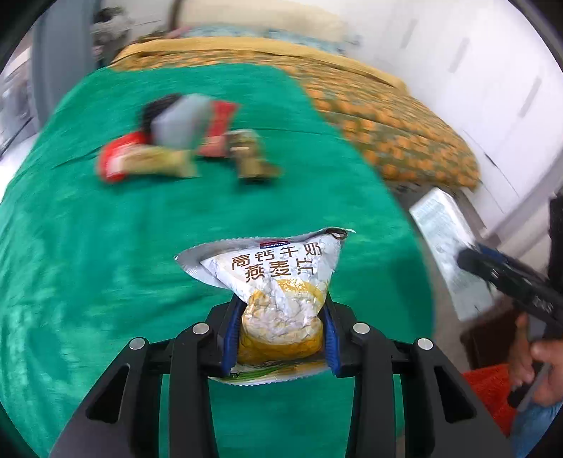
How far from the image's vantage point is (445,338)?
2.171 ft

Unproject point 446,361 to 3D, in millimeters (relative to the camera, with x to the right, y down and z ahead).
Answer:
(58, 45, 48)

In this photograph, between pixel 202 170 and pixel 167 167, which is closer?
pixel 167 167

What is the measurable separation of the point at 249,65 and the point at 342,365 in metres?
0.76

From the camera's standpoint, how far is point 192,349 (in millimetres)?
61

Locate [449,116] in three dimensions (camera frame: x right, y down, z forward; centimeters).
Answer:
(151.0, -103.1, 134.3)

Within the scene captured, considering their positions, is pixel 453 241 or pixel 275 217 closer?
pixel 453 241

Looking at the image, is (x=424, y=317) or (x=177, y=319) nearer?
(x=177, y=319)

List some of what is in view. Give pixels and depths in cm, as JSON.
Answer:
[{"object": "crinkly packet", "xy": [279, 282], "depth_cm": 8.5}, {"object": "green cloth", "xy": [105, 264], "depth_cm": 14.2}]

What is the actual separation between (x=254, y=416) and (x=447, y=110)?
2308 mm

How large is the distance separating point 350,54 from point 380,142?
2.33 m

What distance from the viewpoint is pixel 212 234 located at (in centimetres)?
18.6

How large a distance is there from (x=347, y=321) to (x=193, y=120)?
0.26 meters

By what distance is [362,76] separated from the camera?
0.97 meters

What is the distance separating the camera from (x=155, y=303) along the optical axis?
0.14m

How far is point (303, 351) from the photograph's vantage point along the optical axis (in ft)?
0.26

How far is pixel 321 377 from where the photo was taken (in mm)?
133

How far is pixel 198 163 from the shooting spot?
240 millimetres
